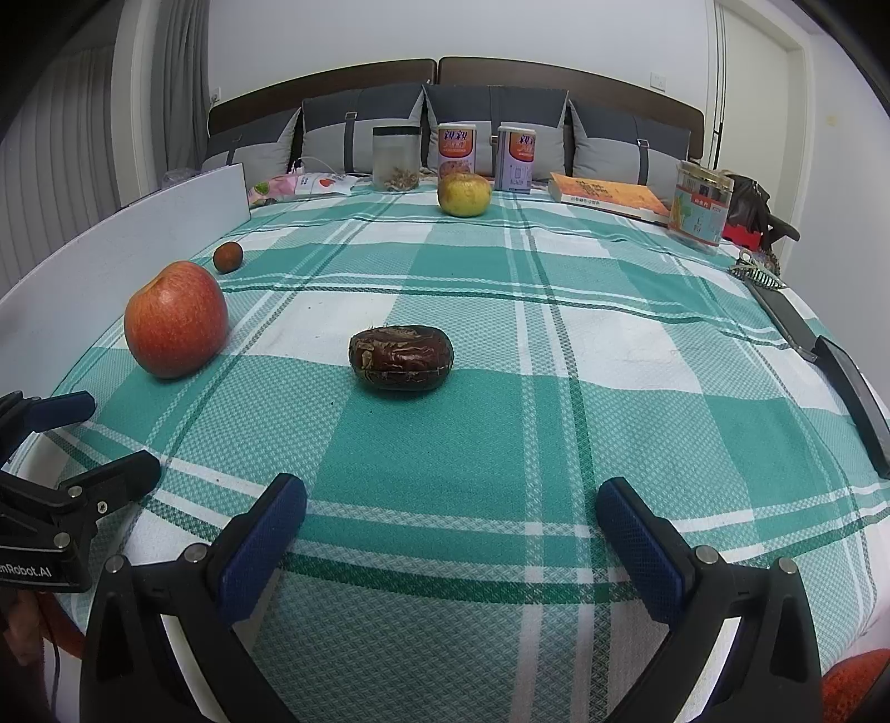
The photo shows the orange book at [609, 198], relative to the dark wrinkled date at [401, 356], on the right.
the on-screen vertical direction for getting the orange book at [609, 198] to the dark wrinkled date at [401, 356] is down
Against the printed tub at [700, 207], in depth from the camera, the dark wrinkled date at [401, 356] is closer.
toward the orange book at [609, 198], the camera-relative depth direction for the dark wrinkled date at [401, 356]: farther
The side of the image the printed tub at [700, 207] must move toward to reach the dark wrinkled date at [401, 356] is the left.
